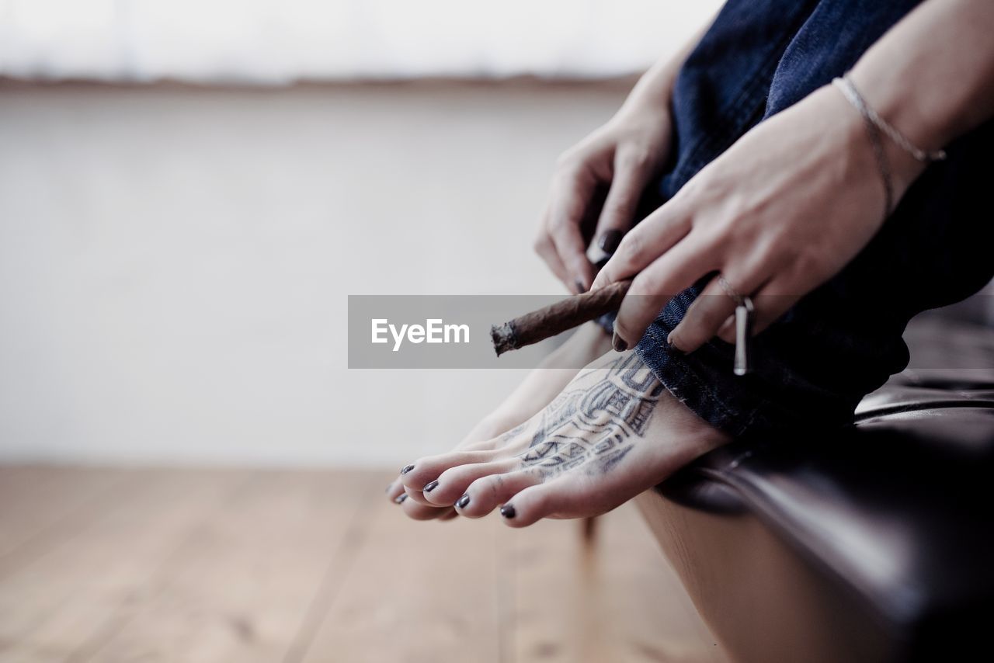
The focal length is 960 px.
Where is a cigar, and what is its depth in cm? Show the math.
Location: (557, 317)
Opposite edges: (494, 342), (630, 284)
Size in pixels = √((630 − 494)² + (342 − 284)²) = 148 px
True size ≈ 8.0 cm
Distance from the camera = focal length × true size / size in pixels = 960 × 8.0 / 148 = 51.9 cm
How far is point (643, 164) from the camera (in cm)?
64.9
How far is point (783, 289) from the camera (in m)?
0.472
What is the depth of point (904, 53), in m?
0.451
